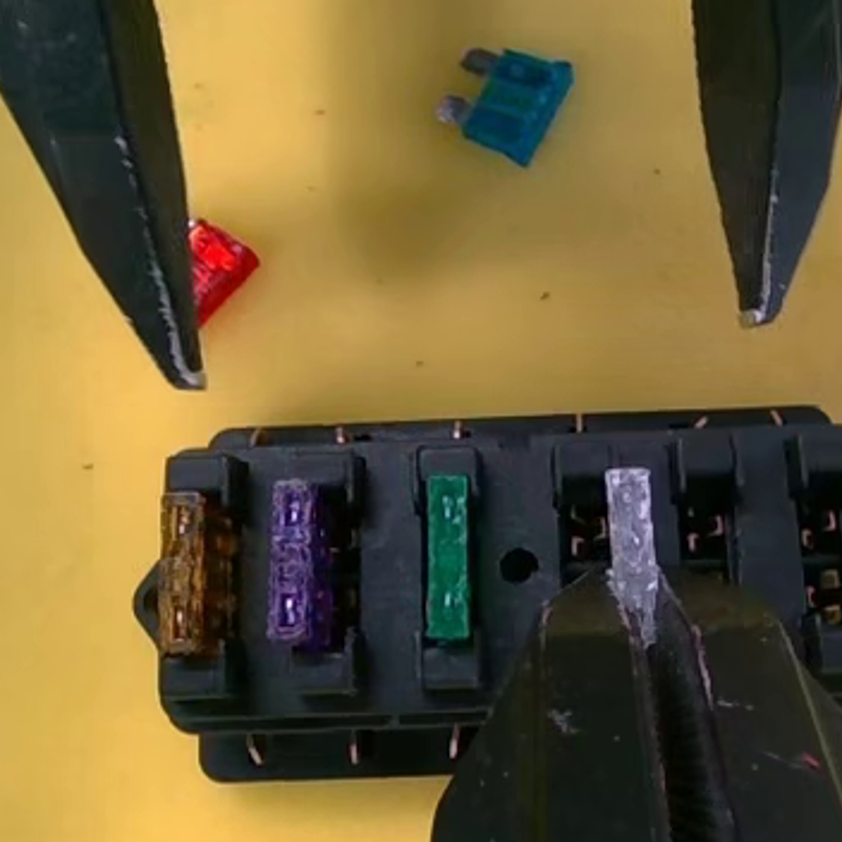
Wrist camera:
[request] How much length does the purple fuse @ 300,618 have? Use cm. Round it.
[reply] 2
